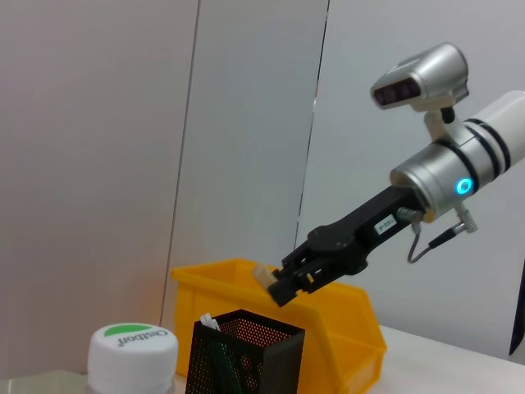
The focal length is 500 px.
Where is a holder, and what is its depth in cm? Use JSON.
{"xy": [246, 352], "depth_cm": 39.3}
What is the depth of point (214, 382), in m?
0.408
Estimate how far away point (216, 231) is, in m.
0.732
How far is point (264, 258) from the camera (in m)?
0.891
